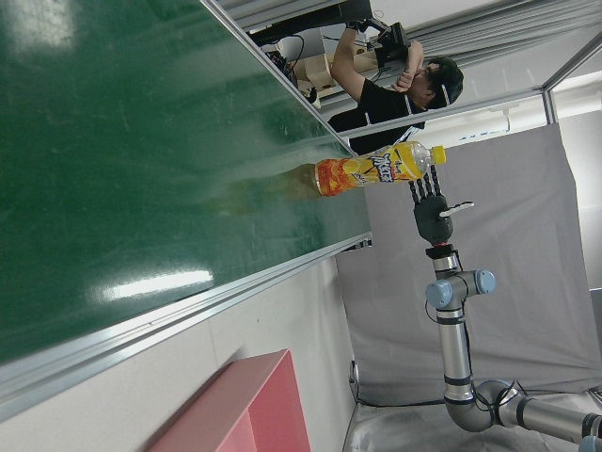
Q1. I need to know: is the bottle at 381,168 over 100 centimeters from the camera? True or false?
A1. False

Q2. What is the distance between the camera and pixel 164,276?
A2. 24.6 centimeters

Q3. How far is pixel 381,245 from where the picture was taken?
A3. 172.2 centimeters

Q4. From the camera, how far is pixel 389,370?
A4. 174.8 centimeters

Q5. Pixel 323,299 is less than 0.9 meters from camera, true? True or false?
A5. False

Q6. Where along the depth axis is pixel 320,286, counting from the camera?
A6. 146.0 centimeters

